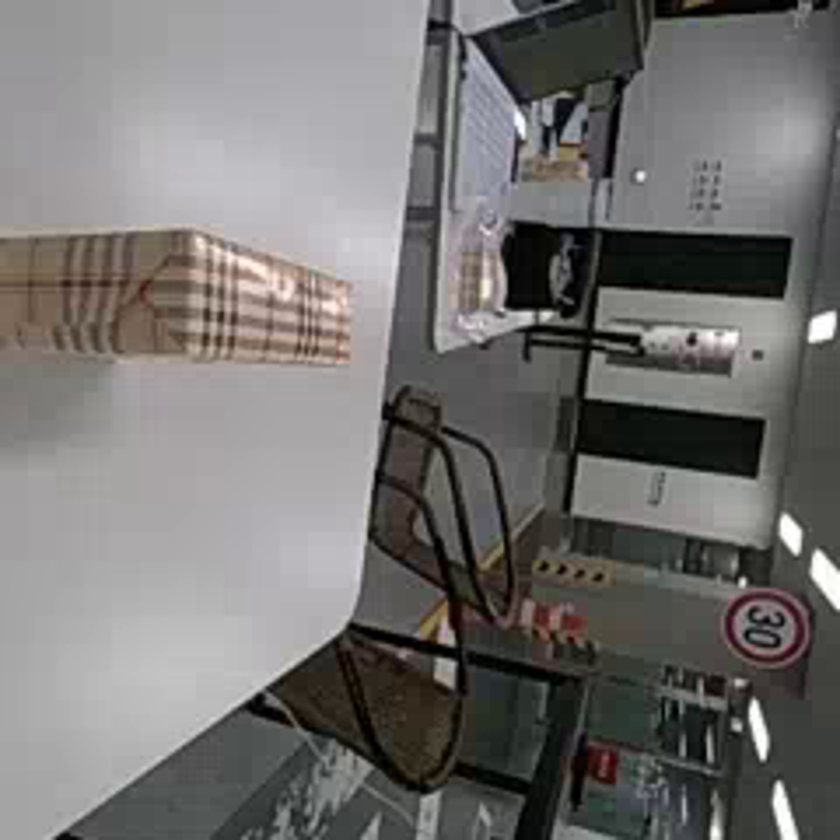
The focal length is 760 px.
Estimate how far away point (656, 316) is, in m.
10.14
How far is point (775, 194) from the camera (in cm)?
941.4
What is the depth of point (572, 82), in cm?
131.0
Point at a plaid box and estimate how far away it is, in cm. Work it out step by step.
Location: (166, 292)
Edges: (115, 356), (120, 237)
Span in pixels = √((120 - 115)² + (356 - 237)²) = 119 px
Real span ≈ 2.9 cm
Depth = focal length · real span / span in pixels = 760 · 2.9 / 119 = 18.5 cm
